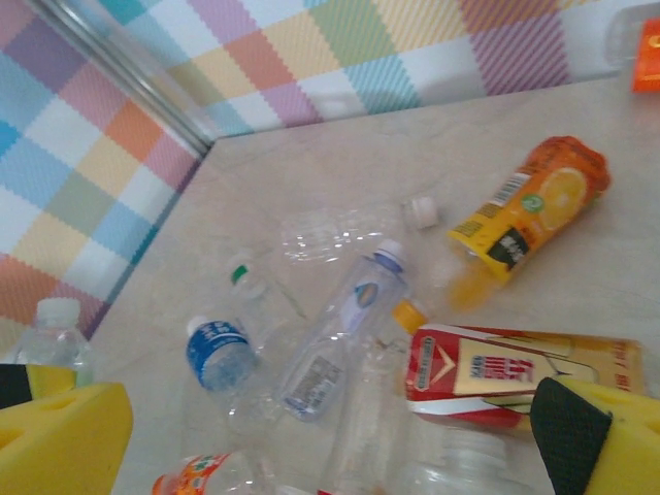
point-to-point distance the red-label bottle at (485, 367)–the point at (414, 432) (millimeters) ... 102
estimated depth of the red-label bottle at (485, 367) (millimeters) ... 258
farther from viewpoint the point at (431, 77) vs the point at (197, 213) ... point at (197, 213)
